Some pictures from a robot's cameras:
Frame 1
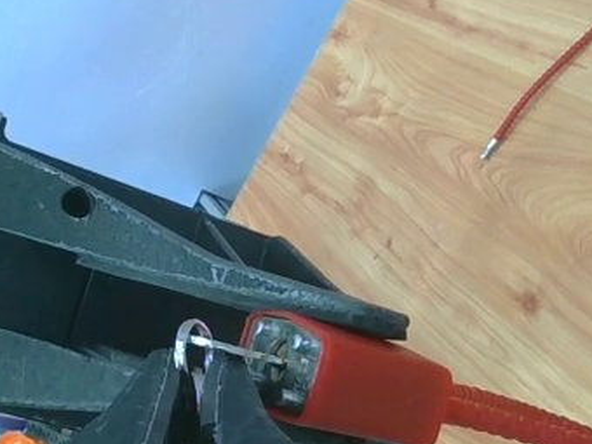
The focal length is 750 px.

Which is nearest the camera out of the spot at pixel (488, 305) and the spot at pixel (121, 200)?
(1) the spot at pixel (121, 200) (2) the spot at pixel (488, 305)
1
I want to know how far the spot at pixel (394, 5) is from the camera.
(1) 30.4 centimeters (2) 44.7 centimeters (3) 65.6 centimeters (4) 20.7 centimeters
3
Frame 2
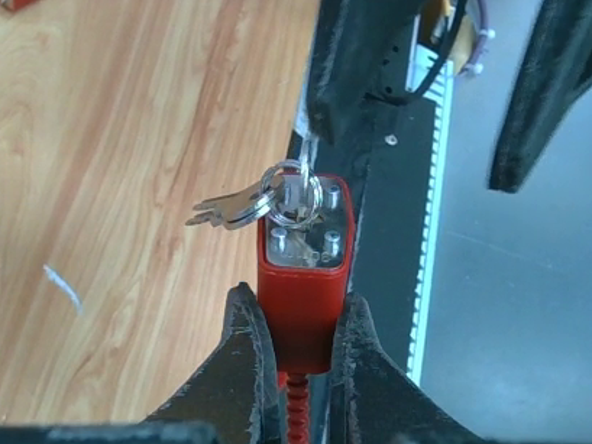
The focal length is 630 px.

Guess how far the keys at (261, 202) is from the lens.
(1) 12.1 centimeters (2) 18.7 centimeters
1
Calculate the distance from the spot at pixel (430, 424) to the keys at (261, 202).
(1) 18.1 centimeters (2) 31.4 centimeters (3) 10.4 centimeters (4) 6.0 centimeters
4
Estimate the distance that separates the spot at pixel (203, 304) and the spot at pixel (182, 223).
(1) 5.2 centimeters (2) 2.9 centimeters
1
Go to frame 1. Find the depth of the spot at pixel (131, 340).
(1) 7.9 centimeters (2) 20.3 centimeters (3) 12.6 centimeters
2
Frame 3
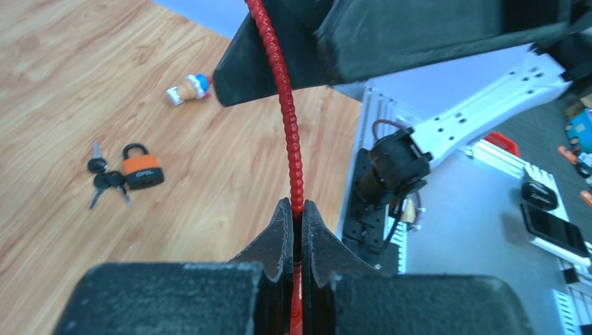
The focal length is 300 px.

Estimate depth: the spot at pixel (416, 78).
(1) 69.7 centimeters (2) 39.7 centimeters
1
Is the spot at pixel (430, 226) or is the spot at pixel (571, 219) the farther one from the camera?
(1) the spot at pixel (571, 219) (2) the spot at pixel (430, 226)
1
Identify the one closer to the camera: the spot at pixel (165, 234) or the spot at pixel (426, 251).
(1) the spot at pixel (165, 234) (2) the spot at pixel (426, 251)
1
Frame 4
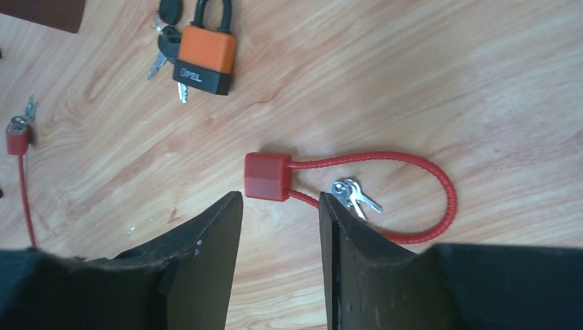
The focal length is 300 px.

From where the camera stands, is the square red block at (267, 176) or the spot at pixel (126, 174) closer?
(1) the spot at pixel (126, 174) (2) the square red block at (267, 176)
2
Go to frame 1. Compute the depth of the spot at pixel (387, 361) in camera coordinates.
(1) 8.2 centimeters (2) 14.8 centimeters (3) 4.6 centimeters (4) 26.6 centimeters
2
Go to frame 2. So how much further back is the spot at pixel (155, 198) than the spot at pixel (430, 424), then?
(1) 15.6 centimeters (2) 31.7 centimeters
2
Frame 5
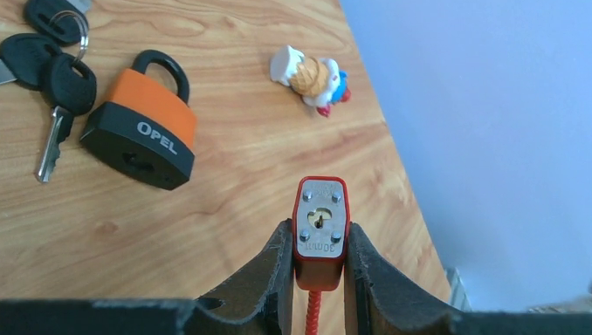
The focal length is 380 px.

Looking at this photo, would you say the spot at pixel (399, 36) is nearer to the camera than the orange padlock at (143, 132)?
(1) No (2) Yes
1
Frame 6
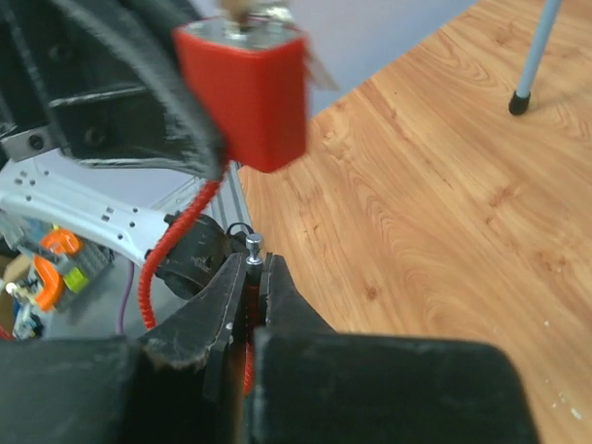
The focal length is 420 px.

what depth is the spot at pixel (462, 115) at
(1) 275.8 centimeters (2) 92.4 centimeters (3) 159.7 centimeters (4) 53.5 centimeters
4
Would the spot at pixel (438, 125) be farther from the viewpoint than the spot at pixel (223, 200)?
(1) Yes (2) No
2
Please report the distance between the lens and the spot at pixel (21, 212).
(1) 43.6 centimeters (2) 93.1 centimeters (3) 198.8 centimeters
1
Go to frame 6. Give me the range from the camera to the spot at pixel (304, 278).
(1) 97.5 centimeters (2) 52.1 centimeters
2
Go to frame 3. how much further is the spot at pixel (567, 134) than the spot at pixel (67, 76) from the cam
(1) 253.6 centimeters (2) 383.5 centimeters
1
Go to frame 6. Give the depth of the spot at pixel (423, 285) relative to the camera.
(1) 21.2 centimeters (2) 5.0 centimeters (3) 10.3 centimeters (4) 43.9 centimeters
4
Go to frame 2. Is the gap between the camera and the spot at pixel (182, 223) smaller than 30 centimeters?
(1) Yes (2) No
2
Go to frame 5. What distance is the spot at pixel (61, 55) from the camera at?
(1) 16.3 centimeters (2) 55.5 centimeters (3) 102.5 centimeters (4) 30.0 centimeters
1
